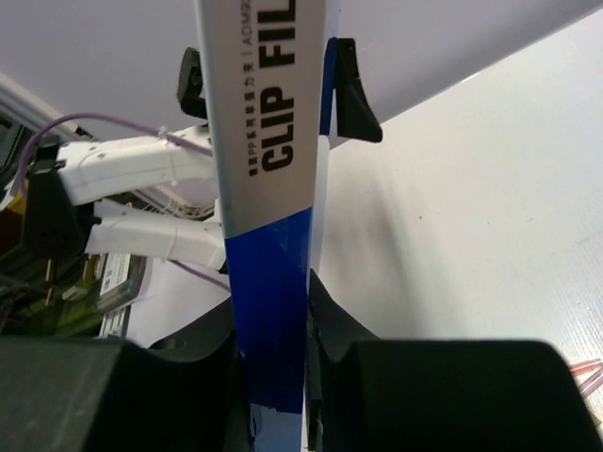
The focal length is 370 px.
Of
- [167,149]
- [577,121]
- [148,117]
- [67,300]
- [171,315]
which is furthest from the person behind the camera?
[67,300]

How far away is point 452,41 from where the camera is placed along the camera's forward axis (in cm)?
67.8

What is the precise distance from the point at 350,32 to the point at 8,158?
726mm

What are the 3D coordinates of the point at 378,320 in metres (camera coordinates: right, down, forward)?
(0.114, 0.132, 0.548)

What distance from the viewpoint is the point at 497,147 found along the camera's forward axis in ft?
1.898

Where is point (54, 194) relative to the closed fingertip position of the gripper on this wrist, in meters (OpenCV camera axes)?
(-0.271, -0.058, 0.260)

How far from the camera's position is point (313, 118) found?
0.063 meters

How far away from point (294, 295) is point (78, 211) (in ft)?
1.481

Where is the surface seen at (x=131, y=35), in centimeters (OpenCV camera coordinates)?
(-28.7, -33.1, 61.4)

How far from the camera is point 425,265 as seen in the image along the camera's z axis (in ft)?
1.804

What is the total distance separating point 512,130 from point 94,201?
619 mm

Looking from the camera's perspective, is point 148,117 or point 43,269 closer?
point 148,117

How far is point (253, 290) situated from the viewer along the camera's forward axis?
78mm

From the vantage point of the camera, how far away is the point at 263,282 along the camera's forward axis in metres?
0.077

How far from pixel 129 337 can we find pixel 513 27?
1.037m

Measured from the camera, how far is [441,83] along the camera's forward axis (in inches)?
29.29

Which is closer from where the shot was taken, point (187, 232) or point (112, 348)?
point (112, 348)

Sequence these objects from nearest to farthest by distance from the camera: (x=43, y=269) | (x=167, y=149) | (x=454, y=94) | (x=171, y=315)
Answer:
1. (x=167, y=149)
2. (x=454, y=94)
3. (x=171, y=315)
4. (x=43, y=269)

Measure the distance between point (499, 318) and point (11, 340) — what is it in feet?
1.695

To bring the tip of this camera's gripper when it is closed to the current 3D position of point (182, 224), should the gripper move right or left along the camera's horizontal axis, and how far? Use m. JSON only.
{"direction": "left", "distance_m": 0.168}

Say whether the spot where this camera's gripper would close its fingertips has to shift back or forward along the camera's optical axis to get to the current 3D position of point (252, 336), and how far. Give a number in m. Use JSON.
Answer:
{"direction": "back", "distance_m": 0.063}

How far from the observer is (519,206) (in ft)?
1.685

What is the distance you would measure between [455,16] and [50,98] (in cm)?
75.9

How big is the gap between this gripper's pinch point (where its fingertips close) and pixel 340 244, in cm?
51.5

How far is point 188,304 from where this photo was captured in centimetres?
80.7

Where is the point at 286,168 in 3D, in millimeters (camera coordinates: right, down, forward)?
(-3, -11, 66)

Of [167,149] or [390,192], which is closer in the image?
[167,149]
